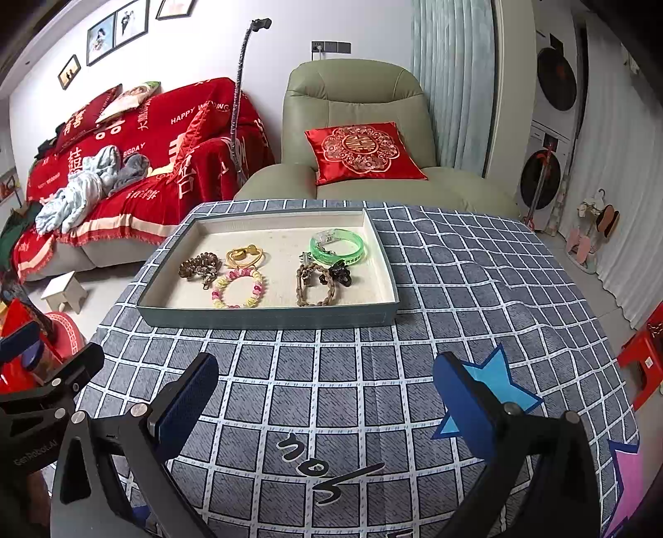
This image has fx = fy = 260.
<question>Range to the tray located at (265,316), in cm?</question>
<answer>Roughly 23.9 centimeters.</answer>
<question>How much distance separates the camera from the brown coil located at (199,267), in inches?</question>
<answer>12.4 inches from the camera.</answer>
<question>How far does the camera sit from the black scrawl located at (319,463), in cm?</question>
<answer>It's roughly 15.7 centimeters from the lens.</answer>
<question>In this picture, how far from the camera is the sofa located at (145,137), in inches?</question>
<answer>That's 43.5 inches.</answer>
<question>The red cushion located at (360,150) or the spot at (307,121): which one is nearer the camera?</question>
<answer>That's the red cushion located at (360,150).</answer>
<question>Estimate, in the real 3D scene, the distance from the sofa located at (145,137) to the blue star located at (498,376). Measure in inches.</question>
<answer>Best guess: 73.9 inches.</answer>
